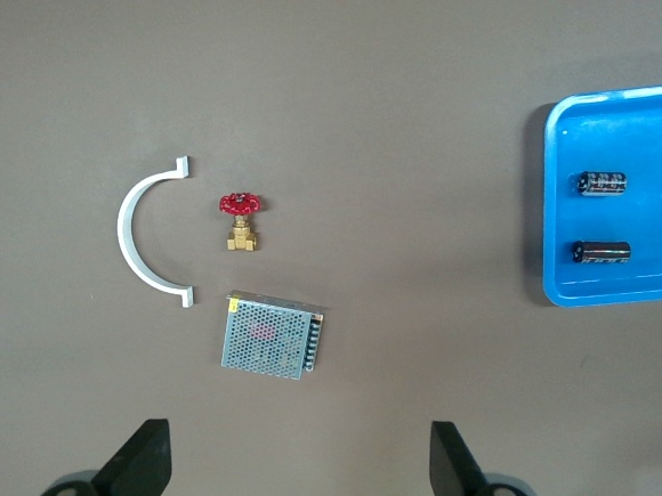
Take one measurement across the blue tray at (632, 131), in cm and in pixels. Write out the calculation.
True size ≈ 26.2 cm
Edges: (616, 91), (616, 302)
Size in the image = 302 - 91 = 211 px
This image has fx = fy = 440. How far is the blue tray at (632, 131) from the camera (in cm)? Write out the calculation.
Depth = focal length * true size / size in the image = 440 * 26.2 / 211 = 54.6 cm
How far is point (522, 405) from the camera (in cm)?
64.7
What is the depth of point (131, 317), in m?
0.63
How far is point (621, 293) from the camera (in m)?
0.57
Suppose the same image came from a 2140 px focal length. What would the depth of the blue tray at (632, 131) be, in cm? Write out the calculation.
Depth = focal length * true size / size in the image = 2140 * 26.2 / 211 = 265.7 cm
